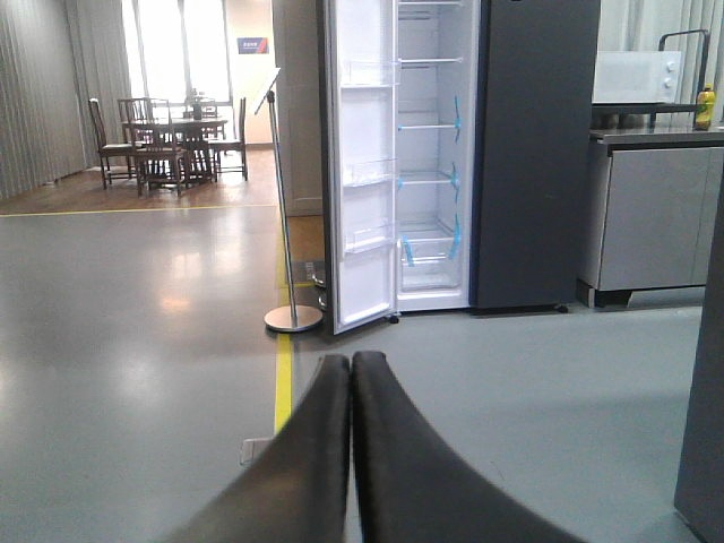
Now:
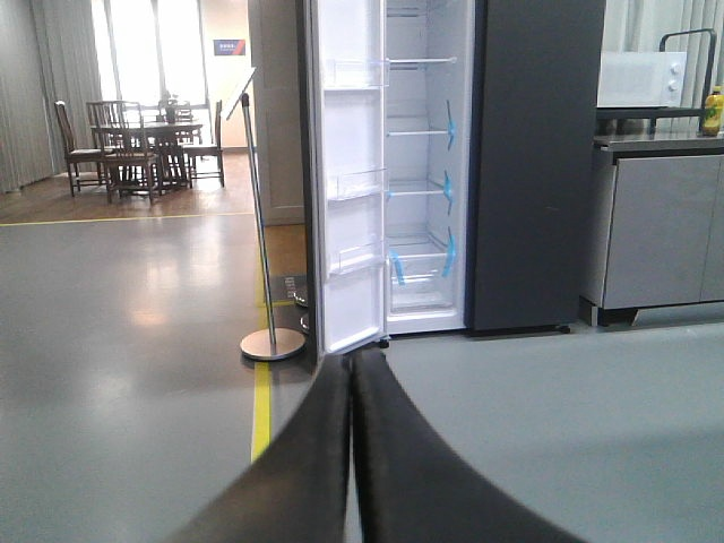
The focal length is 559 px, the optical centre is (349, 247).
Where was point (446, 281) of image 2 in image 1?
[452, 263]
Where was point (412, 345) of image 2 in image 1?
[420, 321]
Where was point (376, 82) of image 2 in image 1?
[388, 80]
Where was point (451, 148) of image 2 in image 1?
[458, 141]
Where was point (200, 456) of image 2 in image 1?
[230, 407]
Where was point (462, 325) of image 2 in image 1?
[466, 304]
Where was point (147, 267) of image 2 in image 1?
[175, 253]
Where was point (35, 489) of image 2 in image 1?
[89, 430]
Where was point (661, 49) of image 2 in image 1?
[660, 48]
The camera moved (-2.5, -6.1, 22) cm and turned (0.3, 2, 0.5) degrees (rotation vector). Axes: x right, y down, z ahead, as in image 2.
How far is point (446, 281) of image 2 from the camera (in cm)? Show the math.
In image 1: (452, 263)
Lens distortion: small
Corrected for the turn = (452, 263) rotated by (-0.3, -2, -0.5) degrees = (432, 265)
Disparity in y = 265 - 281 = -16 px
Pixels from centre = 265 - 247 = 18 px
Depth = (focal length * move down - pixels from centre * move ahead) / disparity = (559 * (-6.1) - 18 * 22) / (-16) = (-3409.9 - 396) / (-16) = -3805.9 / (-16) = 237.9 cm
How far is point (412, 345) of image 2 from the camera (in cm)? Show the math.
In image 1: (420, 321)
Lens distortion: small
Corrected for the turn = (420, 321) rotated by (-0.3, -2, -0.5) degrees = (401, 323)
Disparity in y = 323 - 345 = -22 px
Pixels from centre = 323 - 247 = 76 px
Depth = (focal length * move down - pixels from centre * move ahead) / disparity = (559 * (-6.1) - 76 * 22) / (-22) = (-3409.9 - 1672) / (-22) = -5081.9 / (-22) = 231.0 cm
